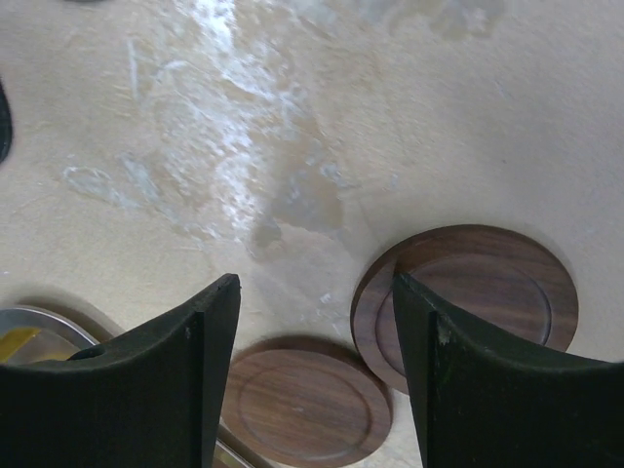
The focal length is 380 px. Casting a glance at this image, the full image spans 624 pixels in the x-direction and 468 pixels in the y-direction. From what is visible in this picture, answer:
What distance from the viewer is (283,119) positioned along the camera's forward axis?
13.5 cm

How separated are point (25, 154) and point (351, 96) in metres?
0.134

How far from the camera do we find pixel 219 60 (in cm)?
12.9

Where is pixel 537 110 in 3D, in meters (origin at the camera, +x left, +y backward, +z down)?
(-0.071, -0.123, -0.042)

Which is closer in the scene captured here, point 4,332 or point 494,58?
point 494,58

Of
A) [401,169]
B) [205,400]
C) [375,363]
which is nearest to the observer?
[205,400]

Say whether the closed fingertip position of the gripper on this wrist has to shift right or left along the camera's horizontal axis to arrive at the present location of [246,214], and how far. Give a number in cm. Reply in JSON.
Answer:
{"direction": "left", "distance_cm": 2.8}

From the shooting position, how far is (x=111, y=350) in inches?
3.02

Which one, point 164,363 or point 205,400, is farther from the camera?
point 205,400

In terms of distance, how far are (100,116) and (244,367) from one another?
0.125 meters

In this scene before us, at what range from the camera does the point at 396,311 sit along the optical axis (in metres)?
0.141

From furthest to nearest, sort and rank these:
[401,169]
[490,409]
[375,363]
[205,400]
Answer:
[375,363] > [401,169] > [205,400] > [490,409]

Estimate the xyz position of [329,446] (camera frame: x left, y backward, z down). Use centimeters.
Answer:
(-0.6, -20.5, 11.2)

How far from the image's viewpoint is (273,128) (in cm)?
13.7

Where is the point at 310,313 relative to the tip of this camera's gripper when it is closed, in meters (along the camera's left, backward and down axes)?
(0.002, -0.022, 0.017)

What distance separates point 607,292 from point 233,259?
0.152 meters

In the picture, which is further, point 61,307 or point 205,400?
point 61,307

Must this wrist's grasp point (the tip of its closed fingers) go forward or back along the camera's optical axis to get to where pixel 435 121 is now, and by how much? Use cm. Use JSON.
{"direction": "back", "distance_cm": 2.1}

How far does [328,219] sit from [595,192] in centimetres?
9.5

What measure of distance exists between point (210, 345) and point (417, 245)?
8.3cm

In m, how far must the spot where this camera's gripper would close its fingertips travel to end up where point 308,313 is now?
0.029

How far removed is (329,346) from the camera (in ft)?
0.581

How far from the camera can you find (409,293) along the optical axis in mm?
122

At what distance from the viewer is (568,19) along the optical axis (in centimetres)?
11.1

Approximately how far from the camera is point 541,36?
0.374 feet

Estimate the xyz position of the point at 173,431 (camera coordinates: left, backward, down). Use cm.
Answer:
(3.1, -8.1, 4.1)

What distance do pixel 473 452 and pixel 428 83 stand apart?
10.5cm
